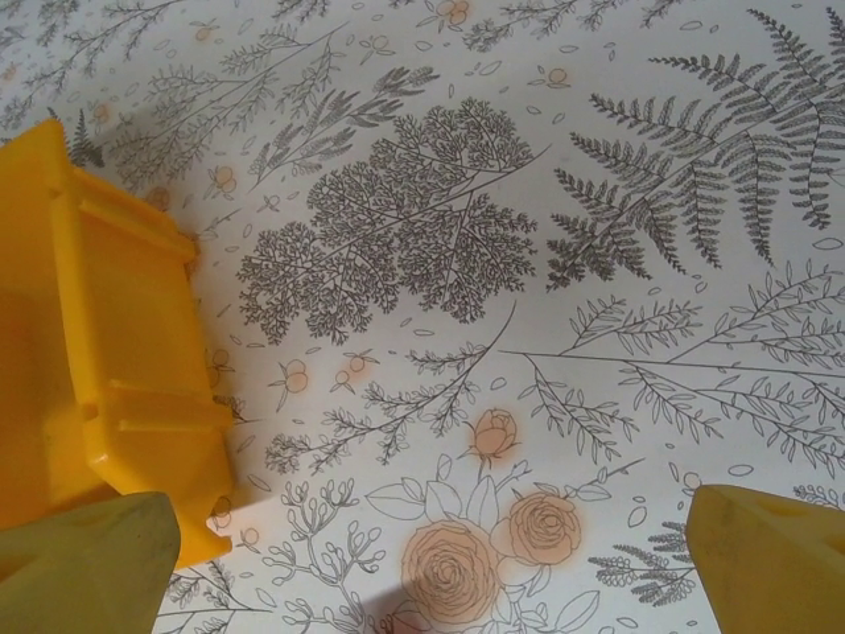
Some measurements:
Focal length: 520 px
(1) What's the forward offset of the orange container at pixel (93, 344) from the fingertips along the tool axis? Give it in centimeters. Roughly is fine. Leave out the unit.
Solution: 8
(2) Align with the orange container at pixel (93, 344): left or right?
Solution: left
